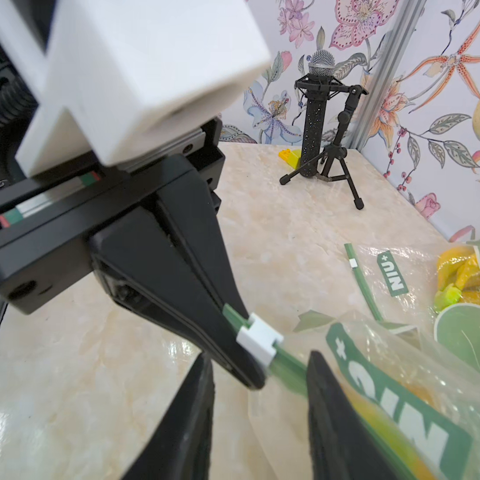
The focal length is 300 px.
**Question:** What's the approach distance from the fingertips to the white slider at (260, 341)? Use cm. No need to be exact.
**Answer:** about 1 cm

